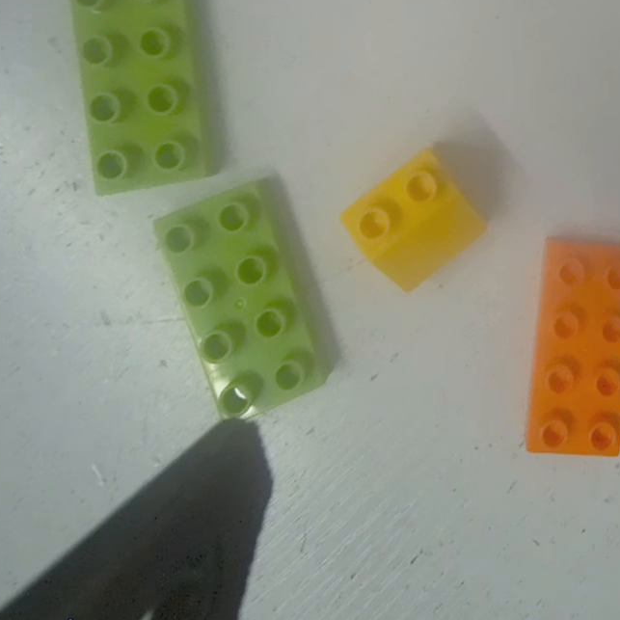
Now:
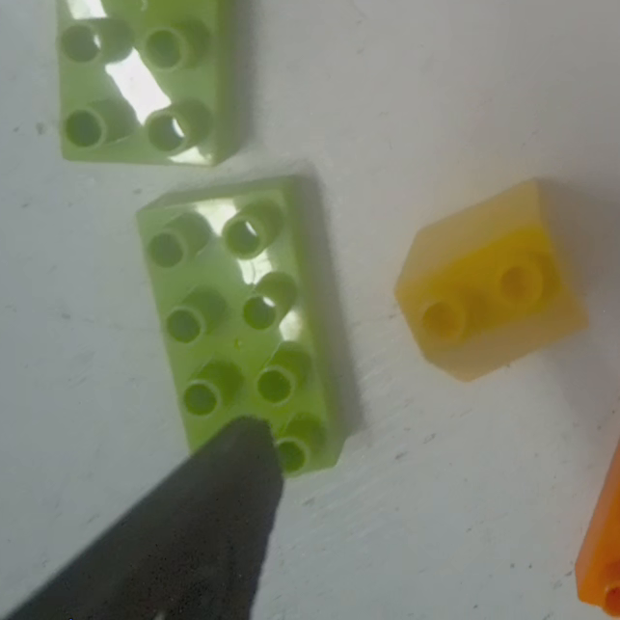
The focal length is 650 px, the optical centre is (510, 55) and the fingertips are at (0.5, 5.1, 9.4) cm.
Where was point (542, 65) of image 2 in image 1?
[422, 63]
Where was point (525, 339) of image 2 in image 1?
[438, 244]
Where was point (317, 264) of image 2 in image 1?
[288, 239]
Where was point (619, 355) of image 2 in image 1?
[522, 260]
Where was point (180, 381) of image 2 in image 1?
[199, 336]
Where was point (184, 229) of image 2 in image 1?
[190, 222]
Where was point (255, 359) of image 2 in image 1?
[252, 310]
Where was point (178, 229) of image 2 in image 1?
[185, 222]
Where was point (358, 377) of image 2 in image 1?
[331, 319]
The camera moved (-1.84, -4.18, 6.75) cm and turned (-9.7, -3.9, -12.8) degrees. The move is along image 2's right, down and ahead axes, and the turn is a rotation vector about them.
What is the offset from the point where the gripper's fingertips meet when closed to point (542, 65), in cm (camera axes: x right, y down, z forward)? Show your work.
Match in image 1: (422, 63)
Lens distortion: small
Without the rotation = (422, 63) rotated by (9.7, 3.9, 12.8) degrees = (478, -62)
Disparity in y = -62 − 65 = -127 px
Pixels from centre = -62 − 55 = -117 px
Depth = (focal length × move down − pixels from centre × move ahead) / disparity = (650 × (-4.18) − (-117) × 6.75) / (-127) = (-2717 − (-789.75)) / (-127) = -1927.25 / (-127) = 15.2 cm
Right of the camera = (x − centre x) × depth / focal length = (542 − 510) × 15.2 / 650 = 0.7 cm
Down from the camera = (y − centre y) × depth / focal length = (65 − 55) × 15.2 / 650 = 0.2 cm
From the fingertips = (right, down, depth) − fingertips = (0.7, 0.2, 15.2) − (0.5, 5.1, 9.4) = (0.2, -4.9, 5.8) cm
Between the fingers? no
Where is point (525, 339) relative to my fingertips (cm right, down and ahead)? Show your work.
Match in image 1: (438, 244)
Lens distortion: small
Without the rotation = (438, 244) rotated by (9.7, 3.9, 12.8) degrees = (457, 114)
Disparity in y = 114 − 339 = -225 px
Pixels from centre = 114 − 55 = 59 px
Depth = (focal length × move down − pixels from centre × move ahead) / disparity = (650 × (-4.18) − 59 × 6.75) / (-225) = (-2717 − 398.25) / (-225) = -3115.25 / (-225) = 13.8 cm
Right of the camera ≈ 0.3 cm
Down from the camera ≈ 5.7 cm
From the fingertips = (right, down, depth) − fingertips = (0.3, 5.7, 13.8) − (0.5, 5.1, 9.4) = (-0.2, 0.6, 4.4) cm
Between the fingers? no
